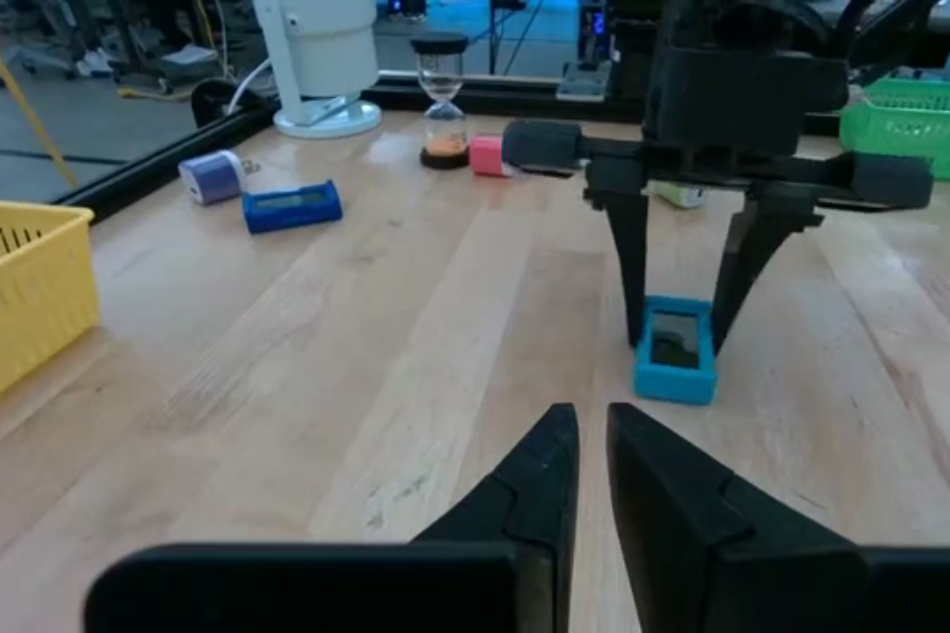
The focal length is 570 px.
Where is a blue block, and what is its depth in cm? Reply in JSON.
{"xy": [683, 385], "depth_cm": 24.9}
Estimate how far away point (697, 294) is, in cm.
32.6
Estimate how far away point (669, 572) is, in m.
0.071
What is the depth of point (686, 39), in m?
0.228
